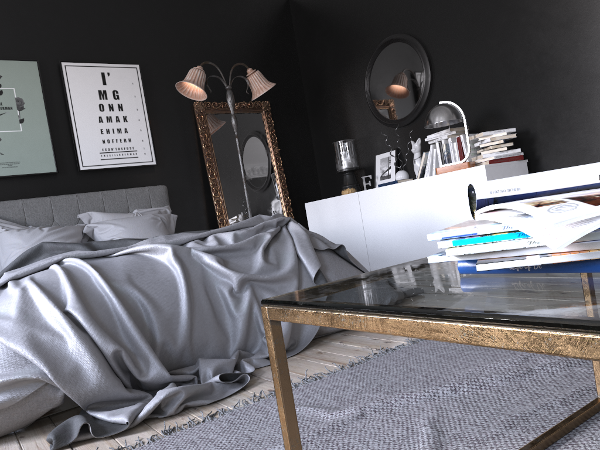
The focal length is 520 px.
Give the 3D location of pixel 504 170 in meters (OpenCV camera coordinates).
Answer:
(1.59, -0.51, 4.04)

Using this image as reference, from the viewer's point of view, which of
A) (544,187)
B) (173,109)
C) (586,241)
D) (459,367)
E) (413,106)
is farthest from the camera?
(173,109)

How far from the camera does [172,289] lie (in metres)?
2.64

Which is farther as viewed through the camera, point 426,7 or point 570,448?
point 426,7

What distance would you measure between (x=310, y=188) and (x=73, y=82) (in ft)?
9.65

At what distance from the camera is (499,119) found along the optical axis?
4.47 metres

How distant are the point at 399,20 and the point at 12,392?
185 inches

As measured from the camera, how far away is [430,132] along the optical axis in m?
5.10

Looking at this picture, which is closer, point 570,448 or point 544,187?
point 544,187

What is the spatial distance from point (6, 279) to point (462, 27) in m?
4.12

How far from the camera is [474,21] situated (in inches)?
178

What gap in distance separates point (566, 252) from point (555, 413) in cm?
113

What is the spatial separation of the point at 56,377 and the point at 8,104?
11.7 feet

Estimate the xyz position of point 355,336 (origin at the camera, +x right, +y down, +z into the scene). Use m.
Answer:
(0.32, 0.57, 2.94)

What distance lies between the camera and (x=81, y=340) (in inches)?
87.1

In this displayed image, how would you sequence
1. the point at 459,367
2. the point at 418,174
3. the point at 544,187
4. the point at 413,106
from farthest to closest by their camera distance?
the point at 413,106 > the point at 418,174 > the point at 459,367 > the point at 544,187

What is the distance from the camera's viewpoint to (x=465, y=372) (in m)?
2.00

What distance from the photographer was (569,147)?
13.2 ft

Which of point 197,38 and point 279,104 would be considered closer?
point 197,38

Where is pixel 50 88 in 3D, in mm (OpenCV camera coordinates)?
(-2388, -1404, 4976)

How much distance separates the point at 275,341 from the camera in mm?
917

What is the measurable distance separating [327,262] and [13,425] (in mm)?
1802

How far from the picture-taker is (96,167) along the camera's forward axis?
16.8 feet
